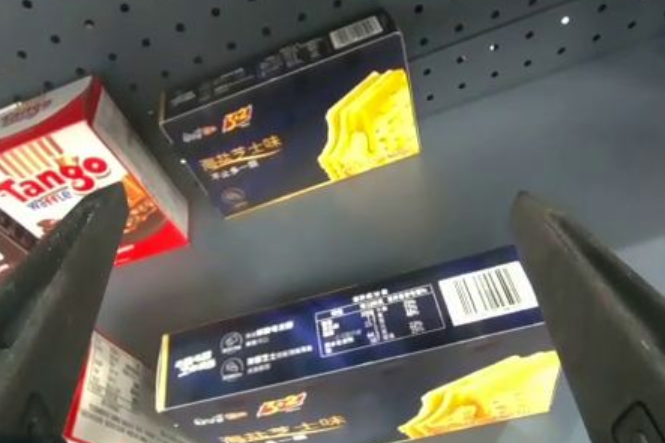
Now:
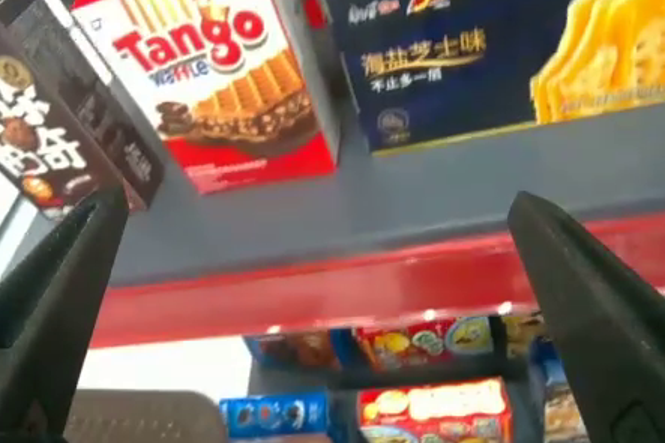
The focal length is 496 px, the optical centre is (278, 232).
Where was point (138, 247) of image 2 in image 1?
out of view
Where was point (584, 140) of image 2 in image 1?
out of view
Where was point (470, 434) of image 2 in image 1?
out of view
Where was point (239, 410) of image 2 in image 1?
out of view
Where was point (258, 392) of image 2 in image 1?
out of view
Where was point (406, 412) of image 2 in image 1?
out of view
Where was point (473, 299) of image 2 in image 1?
out of view
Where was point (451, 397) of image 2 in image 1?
out of view
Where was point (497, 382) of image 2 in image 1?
out of view
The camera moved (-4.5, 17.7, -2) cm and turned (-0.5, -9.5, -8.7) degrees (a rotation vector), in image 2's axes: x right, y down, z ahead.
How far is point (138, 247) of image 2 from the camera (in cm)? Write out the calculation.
In image 1: out of view, so can't triangulate
Depth ≈ 32.5 cm
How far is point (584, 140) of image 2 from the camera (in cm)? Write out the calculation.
In image 1: out of view, so can't triangulate
Depth ≈ 25.0 cm
